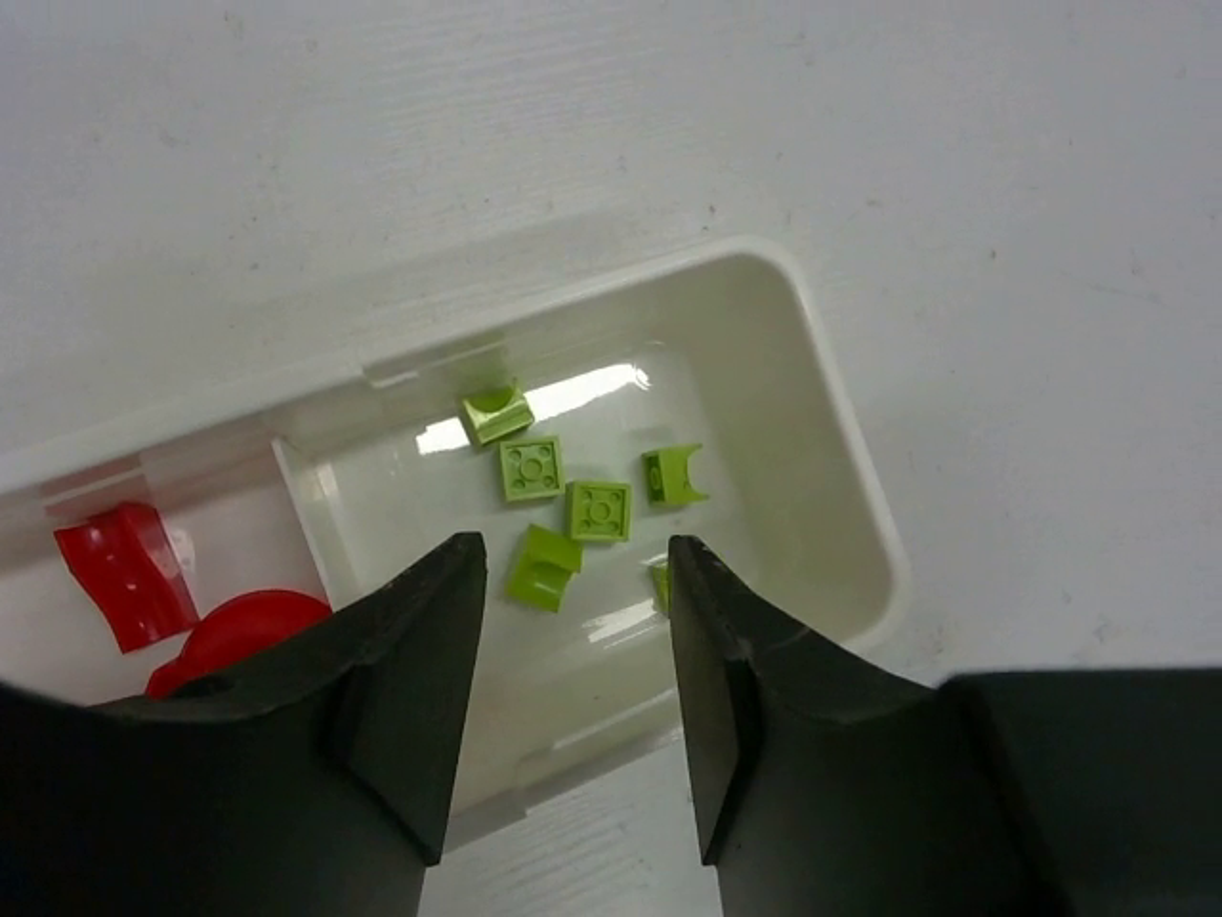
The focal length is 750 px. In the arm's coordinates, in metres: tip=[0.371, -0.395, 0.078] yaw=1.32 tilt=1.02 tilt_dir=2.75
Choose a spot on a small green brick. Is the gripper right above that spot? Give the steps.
Small green brick: at (531, 472)
Going straight down, the gripper lands at: (550, 551)
Error right in the image ~ -0.005 m
Error up in the image ~ 0.020 m
Image right, in the arm's axes = (cos(yaw), sin(yaw)) = (cos(1.32), sin(1.32)) = (0.248, 0.969)
Image up, in the arm's axes = (-sin(yaw), cos(yaw)) = (-0.969, 0.248)
Move = error right * image right + error up * image up = -0.005 * (0.248, 0.969) + 0.020 * (-0.969, 0.248) = (-0.021, 0.000) m
New position = tip + move = (0.371, -0.395) + (-0.021, 0.000) = (0.350, -0.395) m
Distance to move = sqrt((-0.021)**2 + 0.000**2) = 0.021 m
Lined up (within 0.02 m)? 0.021 >= 0.02, so no
